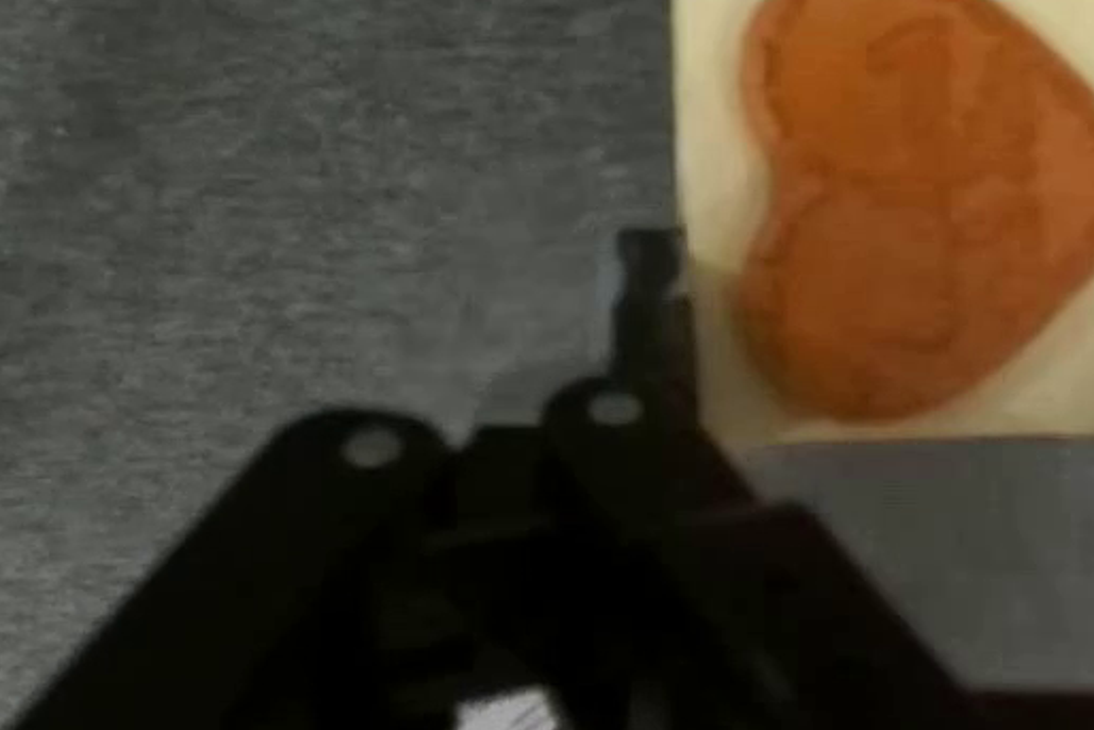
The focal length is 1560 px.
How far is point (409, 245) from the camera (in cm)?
23.2
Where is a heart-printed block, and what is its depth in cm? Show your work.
Position in the image: (960, 173)
Edge pixels: (739, 327), (1034, 32)
Apparent size = sqrt((1034 - 739)^2 + (327 - 32)^2) = 417 px
Real size ≈ 4.1 cm
Depth = focal length * real size / apparent size = 1560 * 4.1 / 417 = 15.3 cm
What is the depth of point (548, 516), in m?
0.119
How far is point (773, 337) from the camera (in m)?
0.152
